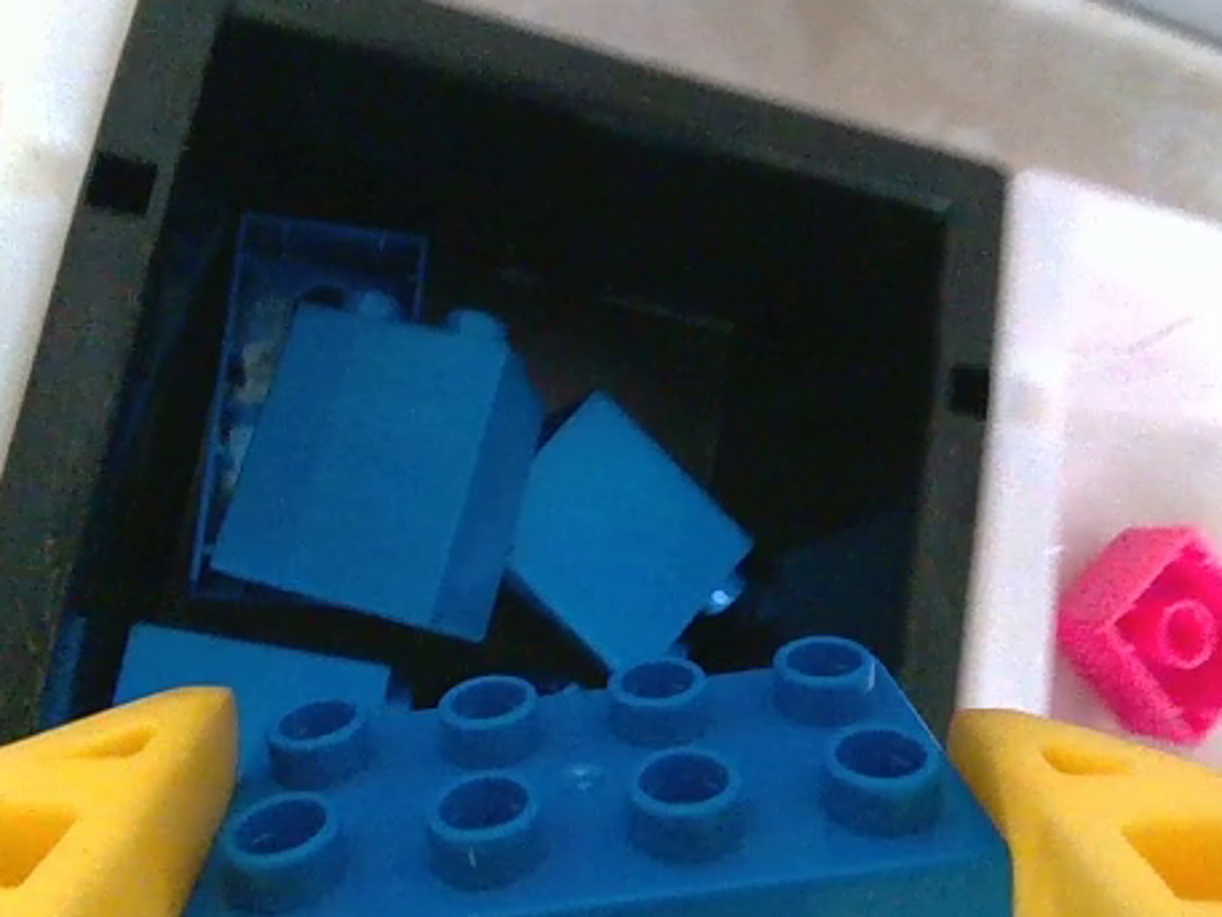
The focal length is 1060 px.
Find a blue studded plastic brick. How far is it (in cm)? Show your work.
Position in the image: (675, 835)
Endpoints: (225, 823), (988, 823)
Size in the image = 988 - 225 = 763 px
Real size: about 5.7 cm
Distance from the camera = focal length * real size / size in the image = 1060 * 5.7 / 763 = 7.9 cm
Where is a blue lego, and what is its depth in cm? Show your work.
Position in the image: (627, 552)
Endpoints: (535, 462), (690, 617)
Size in the image = sqrt((690 - 535)^2 + (617 - 462)^2) = 219 px
Real size: about 3.7 cm
Distance from the camera = focal length * real size / size in the image = 1060 * 3.7 / 219 = 17.9 cm
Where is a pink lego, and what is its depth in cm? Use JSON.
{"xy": [1161, 632], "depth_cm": 20.9}
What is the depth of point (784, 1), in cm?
24.1
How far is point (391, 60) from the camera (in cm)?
13.2
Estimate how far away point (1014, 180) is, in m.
0.153
